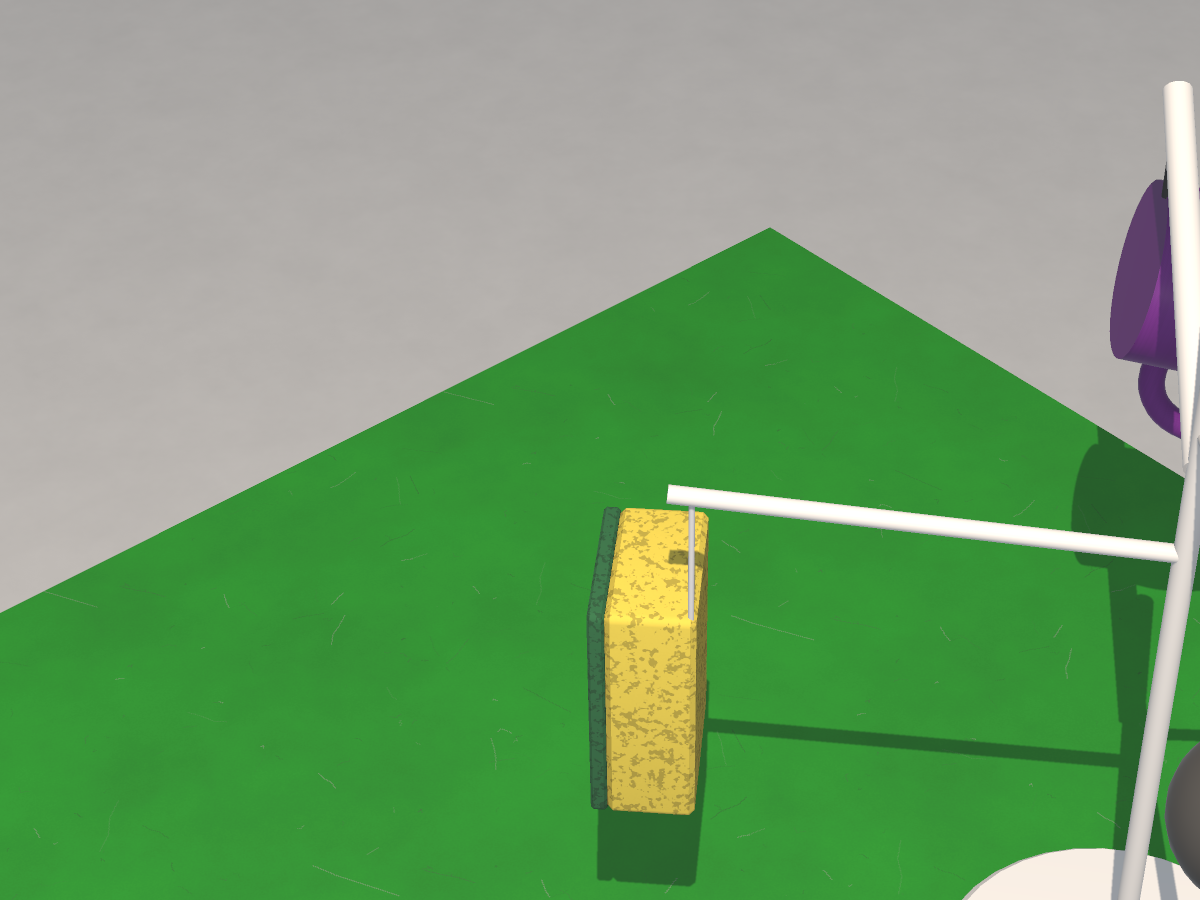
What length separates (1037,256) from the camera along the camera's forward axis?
8.812 ft

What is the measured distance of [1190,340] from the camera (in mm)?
840

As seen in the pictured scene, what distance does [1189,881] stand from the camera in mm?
1008

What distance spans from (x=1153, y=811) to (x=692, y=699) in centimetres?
16.9

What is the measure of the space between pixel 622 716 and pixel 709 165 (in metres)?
1.974

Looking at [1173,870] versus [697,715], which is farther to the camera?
[1173,870]

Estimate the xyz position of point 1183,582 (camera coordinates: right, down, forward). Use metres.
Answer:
(0.191, 0.043, 0.845)

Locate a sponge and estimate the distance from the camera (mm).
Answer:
(646, 662), 889 mm

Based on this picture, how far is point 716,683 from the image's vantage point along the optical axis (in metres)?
1.120

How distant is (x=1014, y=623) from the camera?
45.17 inches

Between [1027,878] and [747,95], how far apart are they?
79.64 inches

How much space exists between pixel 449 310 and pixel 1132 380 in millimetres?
685

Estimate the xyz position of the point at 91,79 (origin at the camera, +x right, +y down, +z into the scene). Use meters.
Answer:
(-0.591, -0.431, 3.002)

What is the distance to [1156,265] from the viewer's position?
2.994 ft

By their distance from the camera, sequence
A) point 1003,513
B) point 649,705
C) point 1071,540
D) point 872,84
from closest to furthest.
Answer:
1. point 1071,540
2. point 649,705
3. point 1003,513
4. point 872,84

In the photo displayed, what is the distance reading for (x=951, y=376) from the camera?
1.291m

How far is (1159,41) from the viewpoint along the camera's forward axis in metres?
3.033

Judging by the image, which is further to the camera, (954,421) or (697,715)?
(954,421)
